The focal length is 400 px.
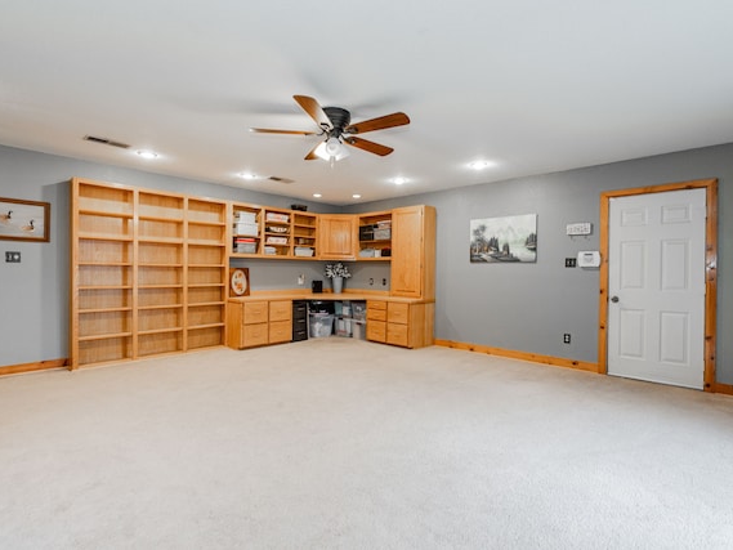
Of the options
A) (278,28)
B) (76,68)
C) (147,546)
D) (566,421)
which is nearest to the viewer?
(147,546)

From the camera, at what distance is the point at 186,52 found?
2.38 meters

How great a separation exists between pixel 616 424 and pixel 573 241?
2.51 meters

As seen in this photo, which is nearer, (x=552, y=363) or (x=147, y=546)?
(x=147, y=546)

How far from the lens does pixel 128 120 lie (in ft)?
11.4

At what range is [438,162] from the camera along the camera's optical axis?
15.6ft

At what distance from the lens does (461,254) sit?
6118 millimetres

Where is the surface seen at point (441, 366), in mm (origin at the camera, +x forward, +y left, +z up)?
(4989, -936, -1147)

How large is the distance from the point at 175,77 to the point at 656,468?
403 cm

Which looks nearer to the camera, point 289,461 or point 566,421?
point 289,461

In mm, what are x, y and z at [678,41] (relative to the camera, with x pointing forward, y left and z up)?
(2228, -1738, 1301)

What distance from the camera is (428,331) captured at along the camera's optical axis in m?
6.33

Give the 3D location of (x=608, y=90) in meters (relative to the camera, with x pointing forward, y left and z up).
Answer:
(2.83, -1.72, 1.31)

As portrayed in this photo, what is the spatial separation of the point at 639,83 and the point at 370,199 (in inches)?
190

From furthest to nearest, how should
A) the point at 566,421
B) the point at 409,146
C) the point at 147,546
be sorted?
the point at 409,146 → the point at 566,421 → the point at 147,546

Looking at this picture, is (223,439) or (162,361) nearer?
(223,439)

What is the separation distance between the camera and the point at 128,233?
17.0 ft

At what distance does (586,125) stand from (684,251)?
6.37 feet

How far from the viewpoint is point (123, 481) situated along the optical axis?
2.24 m

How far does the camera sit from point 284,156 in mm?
4504

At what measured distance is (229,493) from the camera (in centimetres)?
213

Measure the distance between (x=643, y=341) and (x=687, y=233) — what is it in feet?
4.12

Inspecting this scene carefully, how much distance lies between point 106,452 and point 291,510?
1.44m
